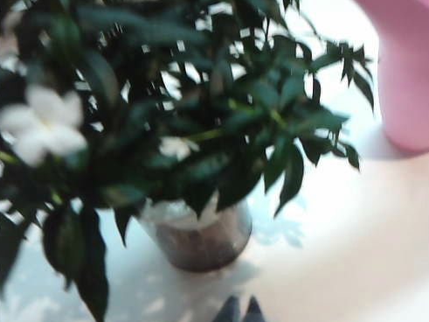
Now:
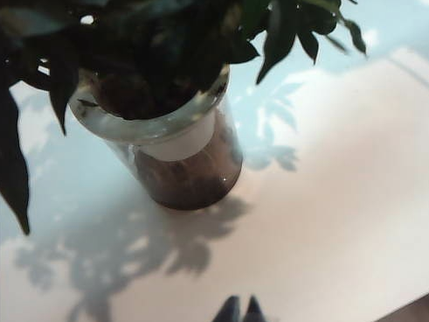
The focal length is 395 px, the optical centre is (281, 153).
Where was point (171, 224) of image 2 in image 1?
[186, 286]
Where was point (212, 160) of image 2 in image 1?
[225, 227]
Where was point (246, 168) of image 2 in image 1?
[255, 232]
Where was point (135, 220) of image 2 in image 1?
[153, 283]
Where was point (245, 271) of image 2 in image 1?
out of view
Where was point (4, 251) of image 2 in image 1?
[32, 311]
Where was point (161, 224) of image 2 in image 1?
[176, 286]
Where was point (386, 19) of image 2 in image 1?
hidden
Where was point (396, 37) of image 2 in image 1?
hidden
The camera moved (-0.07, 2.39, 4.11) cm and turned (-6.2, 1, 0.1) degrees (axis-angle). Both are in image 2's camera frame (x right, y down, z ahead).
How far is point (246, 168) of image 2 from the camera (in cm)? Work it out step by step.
Match in image 1: (255, 232)
Lens distortion: small
Corrected for the turn = (255, 232) rotated by (6.2, -1, -0.1) degrees = (249, 188)
Parallax in y = 188 - 168 = 20 px
Pixels from centre = 188 - 153 = 35 px
Depth = (focal length * move down - pixels from centre * move ahead) / parallax = (395 * 2.39 - 35 * 4.11) / 20 = (944.05 - 143.85) / 20 = 800.2 / 20 = 40.0 cm
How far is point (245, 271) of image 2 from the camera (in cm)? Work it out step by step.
Match in image 1: out of view, so can't triangulate
Estimated depth ≈ 34.3 cm
